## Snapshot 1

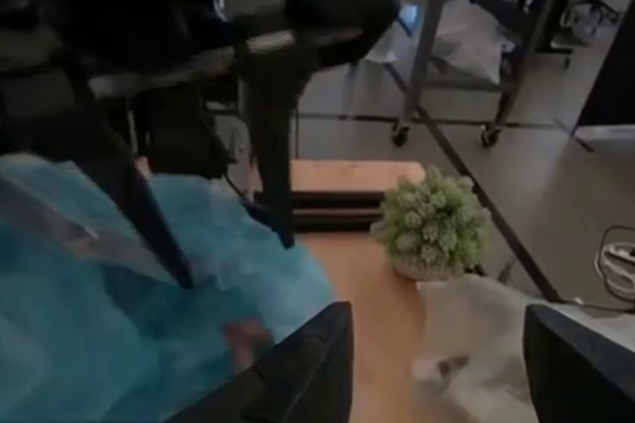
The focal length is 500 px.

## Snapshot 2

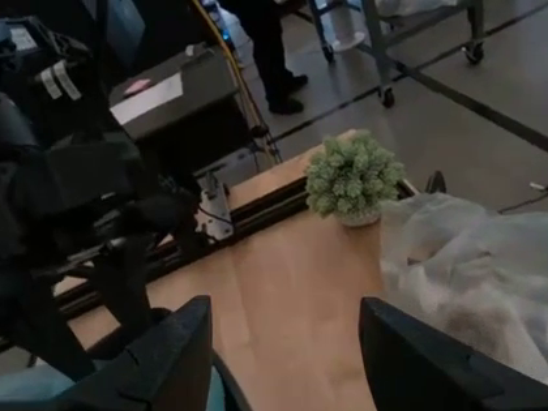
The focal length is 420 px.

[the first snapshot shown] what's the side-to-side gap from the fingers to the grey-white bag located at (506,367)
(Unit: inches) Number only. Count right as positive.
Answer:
4.0
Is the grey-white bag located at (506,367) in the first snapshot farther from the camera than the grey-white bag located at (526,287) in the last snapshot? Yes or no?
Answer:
yes
